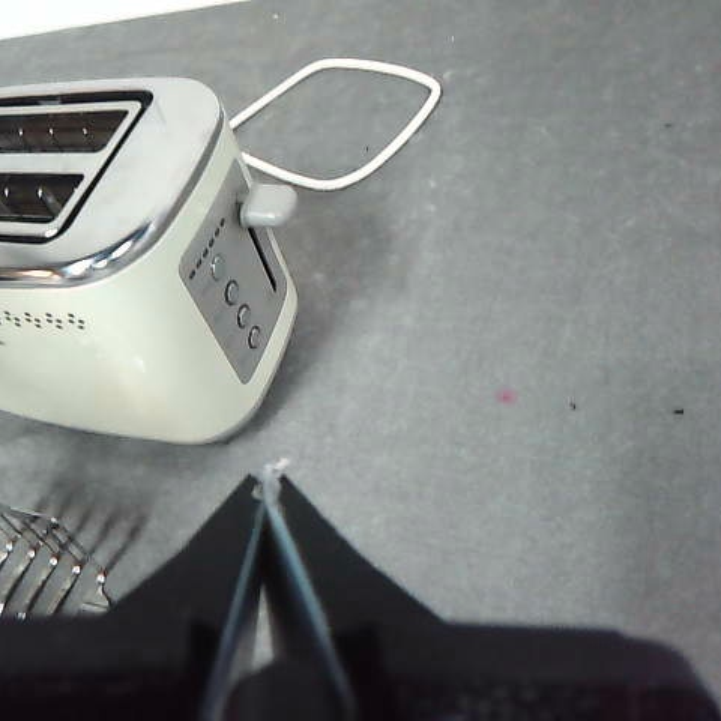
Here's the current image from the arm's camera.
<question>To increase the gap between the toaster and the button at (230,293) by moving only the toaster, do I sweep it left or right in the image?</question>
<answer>Left</answer>
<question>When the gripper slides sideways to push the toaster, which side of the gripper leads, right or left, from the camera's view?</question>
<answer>Left</answer>
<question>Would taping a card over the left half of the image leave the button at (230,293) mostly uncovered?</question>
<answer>No</answer>
